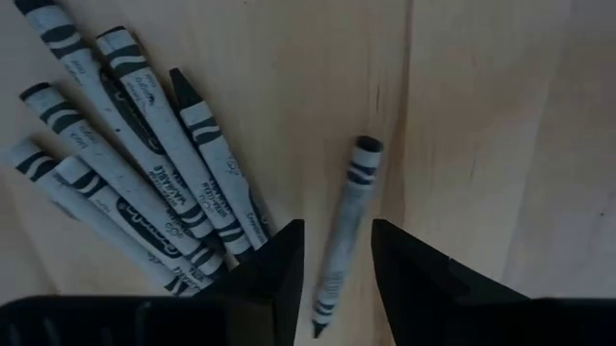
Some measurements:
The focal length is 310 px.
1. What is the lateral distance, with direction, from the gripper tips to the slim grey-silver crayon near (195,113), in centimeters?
left by 4.4 cm
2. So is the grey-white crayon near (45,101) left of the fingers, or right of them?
left
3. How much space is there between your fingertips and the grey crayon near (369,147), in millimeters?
around 30 mm
